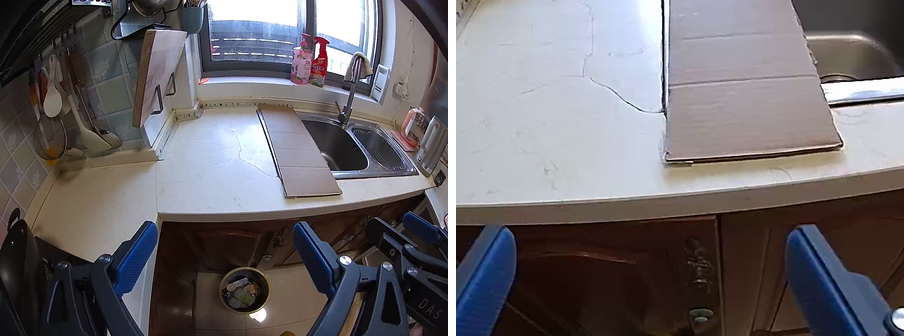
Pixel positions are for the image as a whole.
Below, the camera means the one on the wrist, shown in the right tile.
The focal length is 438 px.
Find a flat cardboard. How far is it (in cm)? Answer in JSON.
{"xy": [735, 44], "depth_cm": 49.9}
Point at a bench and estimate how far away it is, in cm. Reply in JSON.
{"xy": [535, 114], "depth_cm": 48.2}
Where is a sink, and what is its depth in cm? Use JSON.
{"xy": [883, 22], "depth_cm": 70.9}
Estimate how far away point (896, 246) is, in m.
0.522
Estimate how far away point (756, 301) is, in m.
0.651
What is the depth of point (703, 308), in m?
0.611
